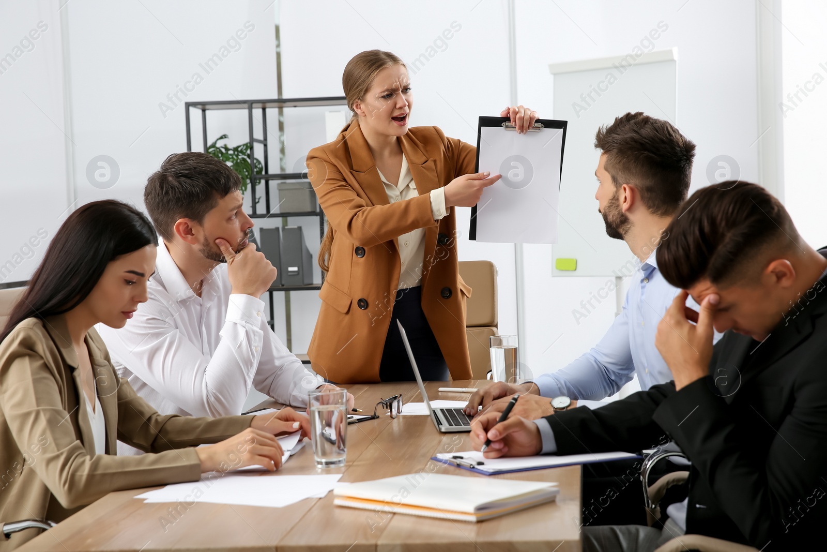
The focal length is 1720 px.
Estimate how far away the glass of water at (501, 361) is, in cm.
397.8
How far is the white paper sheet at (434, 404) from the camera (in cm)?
392.3
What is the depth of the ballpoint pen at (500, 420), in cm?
360.9
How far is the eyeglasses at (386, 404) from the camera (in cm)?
385.7
